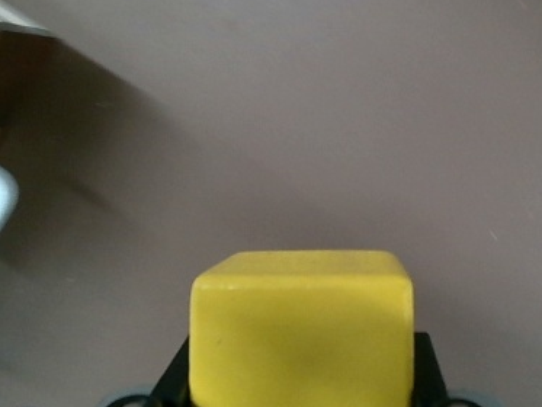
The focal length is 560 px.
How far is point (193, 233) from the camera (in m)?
0.464
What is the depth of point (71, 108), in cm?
45.3
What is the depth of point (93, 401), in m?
0.479
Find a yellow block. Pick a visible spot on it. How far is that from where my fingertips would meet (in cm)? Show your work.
Where the fingertips would meet: pixel (313, 362), depth ~ 16.4 cm
Yellow block: pixel (300, 336), depth ~ 11.8 cm
Ahead = object depth - fingertip depth = 11.8 - 16.4 = -4.6 cm
Right of the fingertips ~ 0.0 cm
Down from the fingertips ~ -2.2 cm
Distance = sqrt(ahead**2 + right**2 + down**2) = sqrt((-4.6)**2 + 0.0**2 + (-2.2)**2) = 5.1 cm
